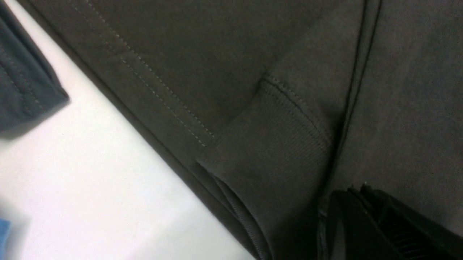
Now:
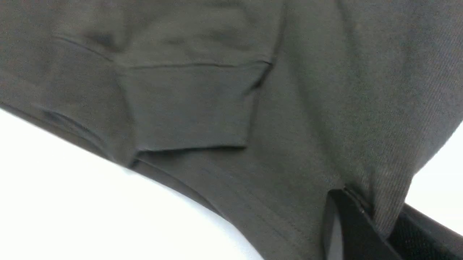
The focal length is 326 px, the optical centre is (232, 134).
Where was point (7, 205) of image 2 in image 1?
out of view
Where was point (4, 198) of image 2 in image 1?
out of view
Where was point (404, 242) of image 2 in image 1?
on the gripper
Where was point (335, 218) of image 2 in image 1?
on the gripper
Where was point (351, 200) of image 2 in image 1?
on the gripper
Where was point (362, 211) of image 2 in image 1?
on the gripper
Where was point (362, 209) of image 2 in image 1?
on the gripper
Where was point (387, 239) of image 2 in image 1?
on the gripper
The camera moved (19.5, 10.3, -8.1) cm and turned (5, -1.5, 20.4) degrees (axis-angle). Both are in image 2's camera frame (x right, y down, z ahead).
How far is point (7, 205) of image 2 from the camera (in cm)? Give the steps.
Same point in image 1: out of view, so can't triangulate
Depth ≈ 23.8 cm
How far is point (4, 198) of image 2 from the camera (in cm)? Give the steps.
Same point in image 1: out of view, so can't triangulate
Depth ≈ 23.8 cm
